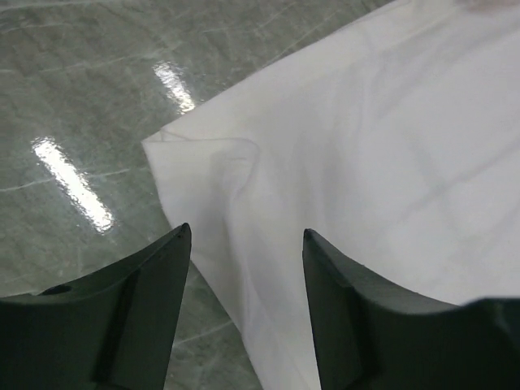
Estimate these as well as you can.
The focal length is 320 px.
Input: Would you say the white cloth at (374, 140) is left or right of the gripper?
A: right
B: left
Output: A
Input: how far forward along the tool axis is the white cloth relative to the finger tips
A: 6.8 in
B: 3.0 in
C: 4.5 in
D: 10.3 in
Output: C
